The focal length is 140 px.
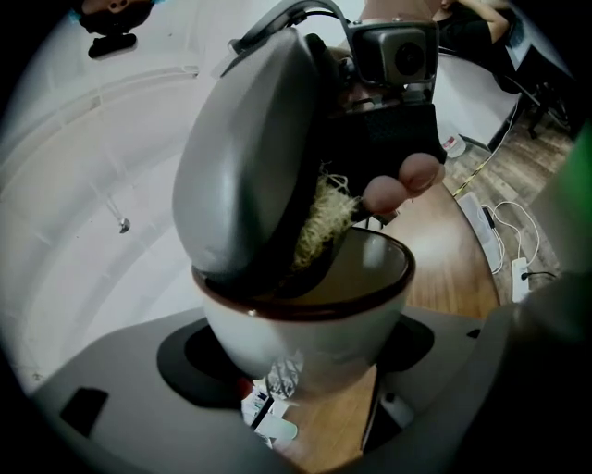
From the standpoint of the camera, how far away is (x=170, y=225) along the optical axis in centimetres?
241.5

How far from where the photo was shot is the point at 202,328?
5.8 centimetres

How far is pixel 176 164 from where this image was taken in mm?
1800

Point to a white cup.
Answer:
(304, 324)

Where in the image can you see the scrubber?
(324, 223)
